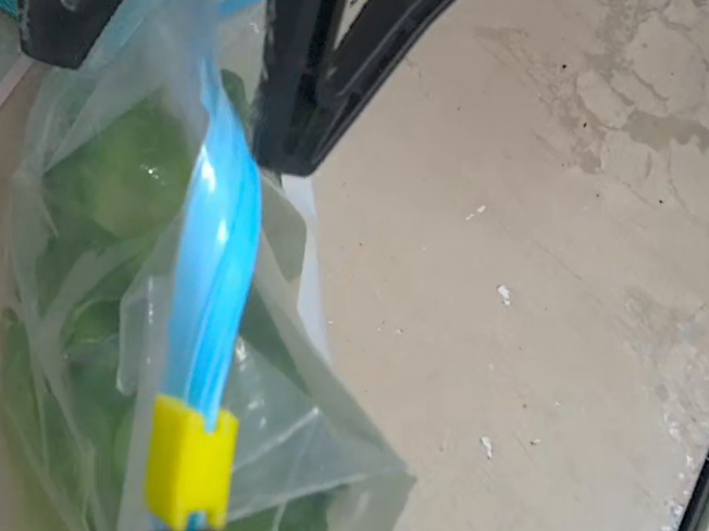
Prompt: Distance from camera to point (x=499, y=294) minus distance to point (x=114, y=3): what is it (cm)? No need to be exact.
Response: Compared with point (x=114, y=3), point (x=499, y=294) is farther from the lens by 28 cm.

